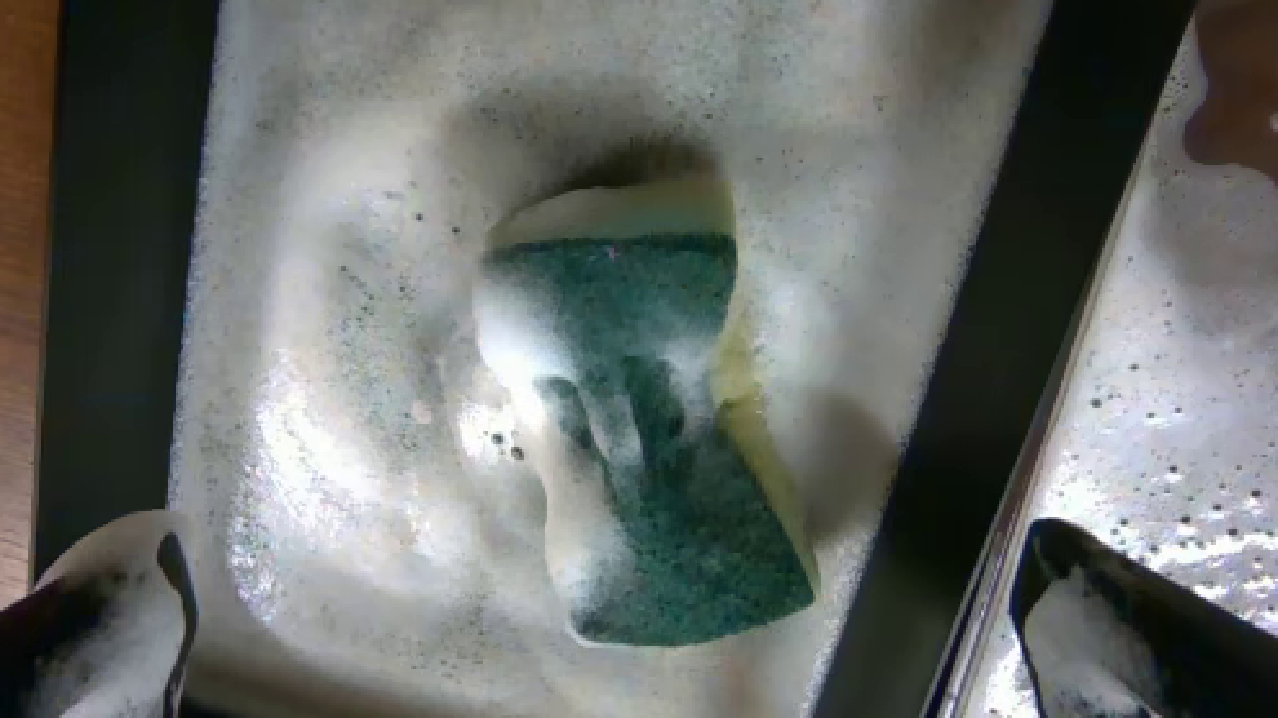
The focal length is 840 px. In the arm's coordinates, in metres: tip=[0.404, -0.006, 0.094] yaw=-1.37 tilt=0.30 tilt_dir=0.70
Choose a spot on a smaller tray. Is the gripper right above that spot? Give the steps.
Smaller tray: pixel (130, 197)
Where the gripper would land: (656, 385)
Error right in the image ≈ -0.123 m
Error up in the image ≈ 0.032 m
Image right, in the arm's axes = (cos(yaw), sin(yaw)) = (cos(-1.37), sin(-1.37)) = (0.199, -0.980)
Image up, in the arm's axes = (-sin(yaw), cos(yaw)) = (0.980, 0.199)
Move = error right × image right + error up × image up = -0.123 × (0.199, -0.980) + 0.032 × (0.980, 0.199) = (0.007, 0.127) m
Target = tip + move = (0.404, -0.006) + (0.007, 0.127) = (0.411, 0.121) m
Distance to move = √(0.007² + 0.127²) = 0.127 m
Lined up (within 0.02 m)? 0.127 ≥ 0.02, so no
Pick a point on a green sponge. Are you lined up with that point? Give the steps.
Green sponge: pixel (659, 466)
Where the gripper would land: (656, 385)
Error right in the image ≈ 0.001 m
Error up in the image ≈ -0.016 m
Image right, in the arm's axes = (cos(yaw), sin(yaw)) = (cos(-1.37), sin(-1.37)) = (0.199, -0.980)
Image up, in the arm's axes = (-sin(yaw), cos(yaw)) = (0.980, 0.199)
Move = error right × image right + error up × image up = 0.001 × (0.199, -0.980) + (-0.016) × (0.980, 0.199) = (-0.015, -0.004) m
Target = tip + move = (0.404, -0.006) + (-0.015, -0.004) = (0.389, -0.010) m
Distance to move = √((-0.015)² + (-0.004)²) = 0.016 m
Lined up (within 0.02 m)? 0.016 < 0.02, so yes
